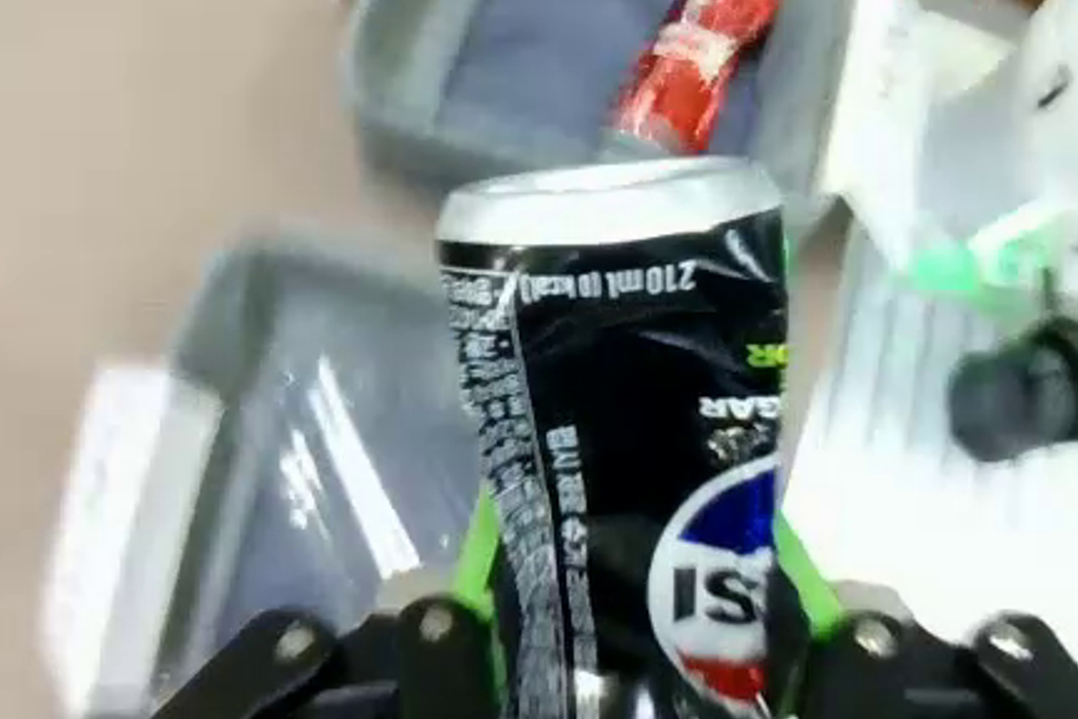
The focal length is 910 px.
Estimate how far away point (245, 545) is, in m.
0.40
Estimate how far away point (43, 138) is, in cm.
45.8
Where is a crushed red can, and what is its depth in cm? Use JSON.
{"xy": [722, 13], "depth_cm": 44.8}
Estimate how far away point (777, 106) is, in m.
0.47
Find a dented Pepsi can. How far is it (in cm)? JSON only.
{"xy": [617, 290], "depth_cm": 11.1}
